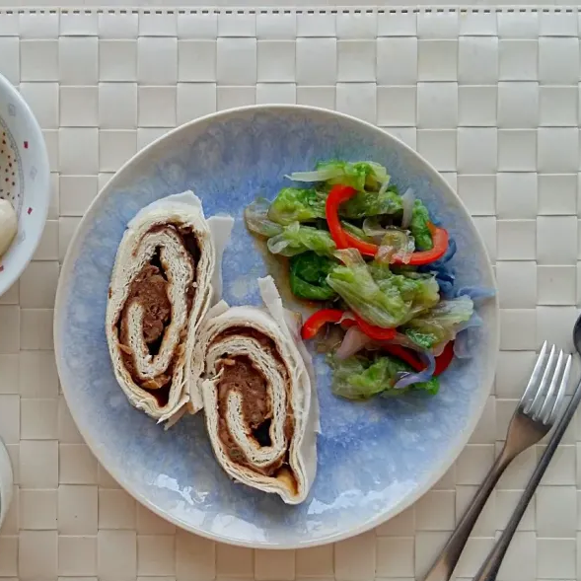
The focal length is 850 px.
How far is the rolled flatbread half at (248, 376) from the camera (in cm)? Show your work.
Edge pixels: (259, 278), (309, 489)
Real size ≈ 10.4 cm
Size in pixels = √((309 − 259)² + (489 − 278)²) = 217 px
Distance from the camera = focal length × real size / size in pixels = 850 × 10.4 / 217 = 40.7 cm
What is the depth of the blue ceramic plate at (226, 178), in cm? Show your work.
Edge pixels: (53, 325), (499, 325)
Real size ≈ 22.0 cm
Size in pixels = 499 − 53 = 446 px
Distance from the camera = focal length × real size / size in pixels = 850 × 22.0 / 446 = 41.9 cm
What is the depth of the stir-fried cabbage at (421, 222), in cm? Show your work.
Edge pixels: (421, 201), (418, 250)
Real size ≈ 2.4 cm
Size in pixels = √((421 − 418)² + (250 − 201)²) = 49 px
Distance from the camera = focal length × real size / size in pixels = 850 × 2.4 / 49 = 41.6 cm
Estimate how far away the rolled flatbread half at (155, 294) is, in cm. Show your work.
Edge pixels: (189, 191), (157, 423)
Real size ≈ 11.2 cm
Size in pixels = √((189 − 157)² + (423 − 191)²) = 234 px
Distance from the camera = focal length × real size / size in pixels = 850 × 11.2 / 234 = 40.7 cm
